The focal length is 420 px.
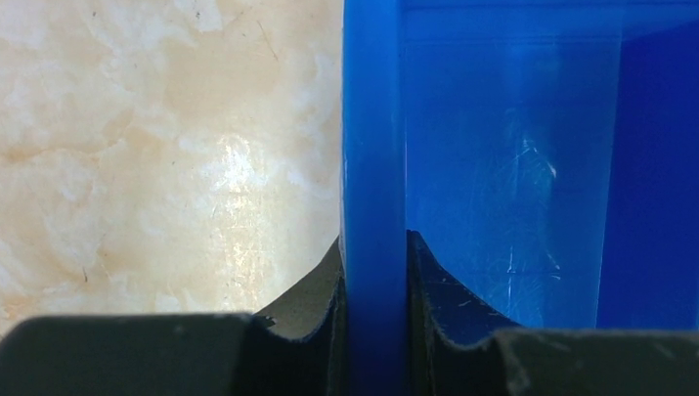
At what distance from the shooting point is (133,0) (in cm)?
16.9

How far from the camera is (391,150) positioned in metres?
0.090

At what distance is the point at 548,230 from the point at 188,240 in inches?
5.98

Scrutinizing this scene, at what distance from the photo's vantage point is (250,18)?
16.5 cm

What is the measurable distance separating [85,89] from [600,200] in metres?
0.213

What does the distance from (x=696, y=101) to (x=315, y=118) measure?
0.128 meters

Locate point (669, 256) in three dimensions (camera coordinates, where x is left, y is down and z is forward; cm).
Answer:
(-10.4, 1.9, 12.9)

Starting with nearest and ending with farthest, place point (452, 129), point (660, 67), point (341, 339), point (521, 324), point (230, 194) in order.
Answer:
1. point (521, 324)
2. point (341, 339)
3. point (660, 67)
4. point (452, 129)
5. point (230, 194)

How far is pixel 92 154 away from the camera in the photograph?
0.186 metres

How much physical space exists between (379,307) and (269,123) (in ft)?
0.328

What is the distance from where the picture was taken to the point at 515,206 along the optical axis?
6.46 inches

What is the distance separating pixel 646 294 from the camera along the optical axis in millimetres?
141

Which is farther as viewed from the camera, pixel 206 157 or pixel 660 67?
pixel 206 157

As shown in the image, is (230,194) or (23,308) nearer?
(230,194)

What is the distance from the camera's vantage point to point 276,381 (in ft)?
0.166

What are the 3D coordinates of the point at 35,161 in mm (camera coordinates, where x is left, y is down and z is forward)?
(135, -16, 190)

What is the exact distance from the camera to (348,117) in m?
0.090

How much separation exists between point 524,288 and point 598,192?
0.049m

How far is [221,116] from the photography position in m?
0.175

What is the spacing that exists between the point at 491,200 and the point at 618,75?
65mm

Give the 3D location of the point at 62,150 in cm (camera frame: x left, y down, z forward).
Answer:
(12.2, -2.1, 18.7)

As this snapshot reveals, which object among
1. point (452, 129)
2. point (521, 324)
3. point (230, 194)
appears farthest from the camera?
point (230, 194)

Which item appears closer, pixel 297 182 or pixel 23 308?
pixel 297 182
